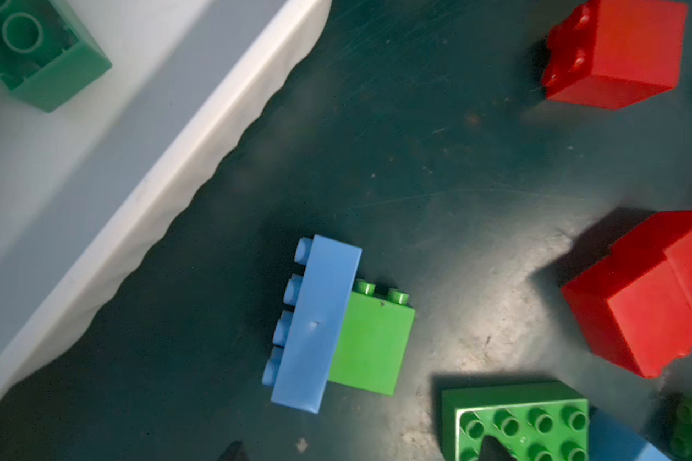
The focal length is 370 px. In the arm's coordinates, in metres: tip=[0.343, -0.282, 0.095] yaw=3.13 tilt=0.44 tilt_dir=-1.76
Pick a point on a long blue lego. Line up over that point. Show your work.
Long blue lego: at (315, 325)
Going straight down, the gripper lands at: (343, 358)
Offset right in the image ~ -0.011 m
Offset up in the image ~ 0.018 m
Image right, in the arm's axes = (cos(yaw), sin(yaw)) = (cos(3.13), sin(3.13)) = (-1.000, 0.012)
Image up, in the arm's axes = (-sin(yaw), cos(yaw)) = (-0.012, -1.000)
Move = offset right * image right + offset up * image up = -0.011 * (-1.000, 0.012) + 0.018 * (-0.012, -1.000) = (0.011, -0.018) m
New position = tip + move = (0.343, -0.282) + (0.011, -0.018) = (0.354, -0.300) m
Length of the move = sqrt(0.011**2 + (-0.018)**2) = 0.021 m
Already lined up (within 0.02 m)? 0.021 >= 0.02, so no
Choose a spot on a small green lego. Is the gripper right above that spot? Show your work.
Small green lego: at (372, 342)
Going straight down, the gripper lands at: (343, 358)
Offset right in the image ~ 0.013 m
Offset up in the image ~ 0.006 m
Image right, in the arm's axes = (cos(yaw), sin(yaw)) = (cos(3.13), sin(3.13)) = (-1.000, 0.012)
Image up, in the arm's axes = (-sin(yaw), cos(yaw)) = (-0.012, -1.000)
Move = offset right * image right + offset up * image up = 0.013 * (-1.000, 0.012) + 0.006 * (-0.012, -1.000) = (-0.013, -0.006) m
New position = tip + move = (0.343, -0.282) + (-0.013, -0.006) = (0.330, -0.288) m
Length of the move = sqrt((-0.013)**2 + (-0.006)**2) = 0.014 m
Lined up (within 0.02 m)? 0.014 < 0.02, so yes
